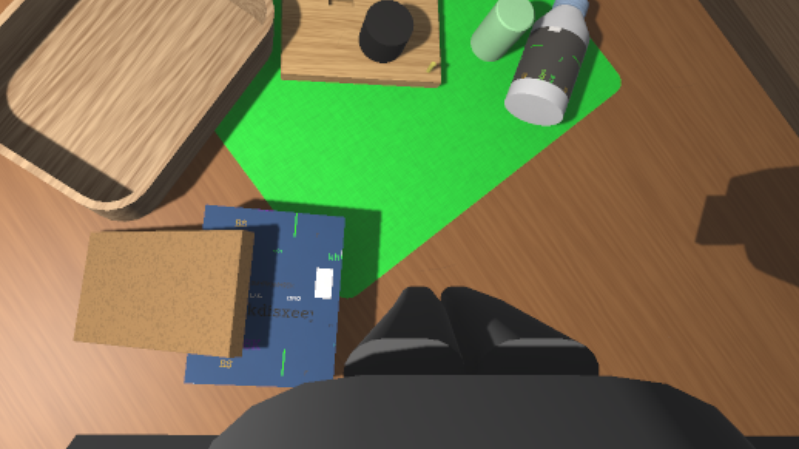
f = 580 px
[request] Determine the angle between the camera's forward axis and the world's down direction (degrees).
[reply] 15 degrees
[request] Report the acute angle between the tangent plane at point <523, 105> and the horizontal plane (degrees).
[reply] 90 degrees
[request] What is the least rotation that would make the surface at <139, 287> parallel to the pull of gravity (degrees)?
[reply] 53 degrees
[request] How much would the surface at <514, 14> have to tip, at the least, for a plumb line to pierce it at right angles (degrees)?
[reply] 0 degrees
